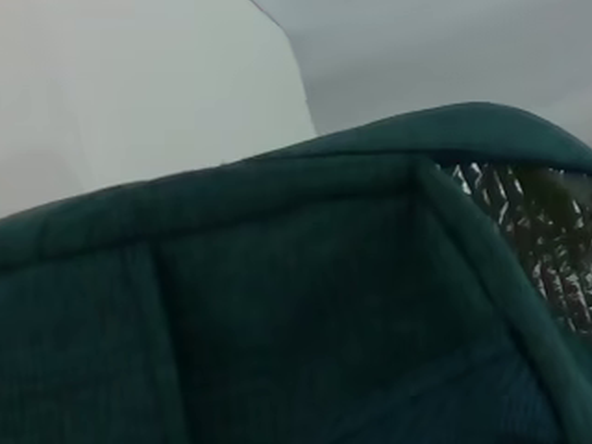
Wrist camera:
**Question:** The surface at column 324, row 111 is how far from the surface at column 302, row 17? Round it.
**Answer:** Estimated: 10 inches.

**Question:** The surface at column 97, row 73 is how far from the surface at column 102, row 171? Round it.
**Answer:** Estimated: 2 inches.

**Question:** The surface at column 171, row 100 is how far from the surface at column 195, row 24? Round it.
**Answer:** Estimated: 4 inches.

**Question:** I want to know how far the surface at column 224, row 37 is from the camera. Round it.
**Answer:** The depth is 28 inches.

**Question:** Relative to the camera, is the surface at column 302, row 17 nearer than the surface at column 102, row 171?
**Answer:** no

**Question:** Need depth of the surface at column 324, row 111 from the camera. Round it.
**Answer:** 44 inches.

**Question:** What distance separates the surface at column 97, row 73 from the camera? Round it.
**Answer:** Approximately 20 inches.

